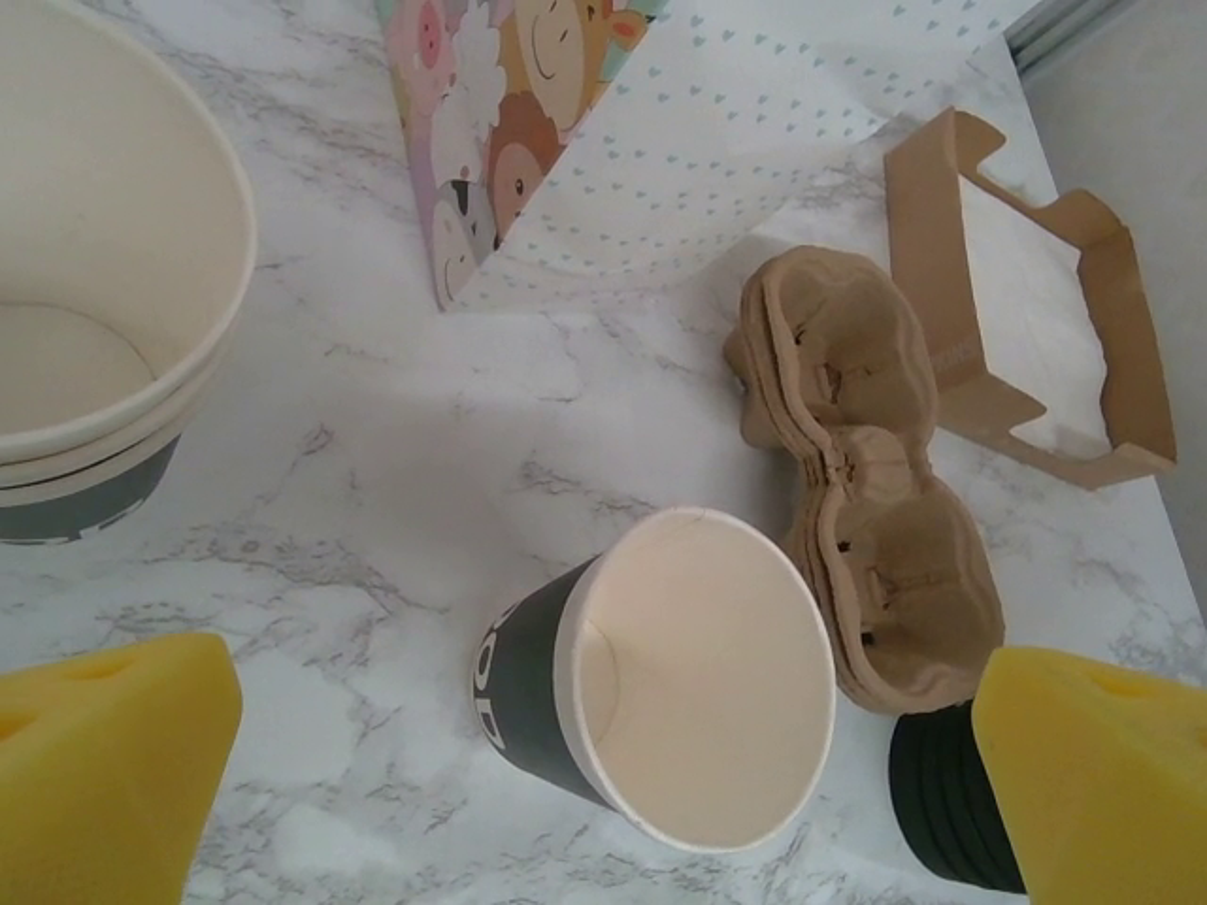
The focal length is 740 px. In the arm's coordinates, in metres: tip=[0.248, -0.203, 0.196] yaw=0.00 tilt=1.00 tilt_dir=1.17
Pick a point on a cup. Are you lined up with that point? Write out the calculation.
Cup: pixel (127, 221)
Where the gripper would land if lowered vertically: (322, 708)
Offset right in the image ≈ -0.077 m
Offset up in the image ≈ 0.102 m
Image right, in the arm's axes = (cos(yaw), sin(yaw)) = (cos(0.00), sin(0.00)) = (1.000, 0.000)
Image up, in the arm's axes = (-sin(yaw), cos(yaw)) = (0.000, 1.000)
Move = offset right * image right + offset up * image up = -0.077 * (1.000, 0.000) + 0.102 * (0.000, 1.000) = (-0.077, 0.102) m
New position = tip + move = (0.248, -0.203) + (-0.077, 0.102) = (0.171, -0.101) m
Distance to move = sqrt((-0.077)^2 + 0.102^2) = 0.128 m
Lined up (within 0.02 m)? 0.128 >= 0.02, so no
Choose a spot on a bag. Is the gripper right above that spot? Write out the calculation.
Bag: pixel (596, 146)
Where the gripper would land if lowered vertically: (322, 708)
Offset right in the image ≈ 0.032 m
Offset up in the image ≈ 0.157 m
Image right, in the arm's axes = (cos(yaw), sin(yaw)) = (cos(0.00), sin(0.00)) = (1.000, 0.000)
Image up, in the arm's axes = (-sin(yaw), cos(yaw)) = (0.000, 1.000)
Move = offset right * image right + offset up * image up = 0.032 * (1.000, 0.000) + 0.157 * (0.000, 1.000) = (0.032, 0.157) m
New position = tip + move = (0.248, -0.203) + (0.032, 0.157) = (0.280, -0.046) m
Distance to move = sqrt(0.032^2 + 0.157^2) = 0.160 m
Lined up (within 0.02 m)? 0.160 >= 0.02, so no
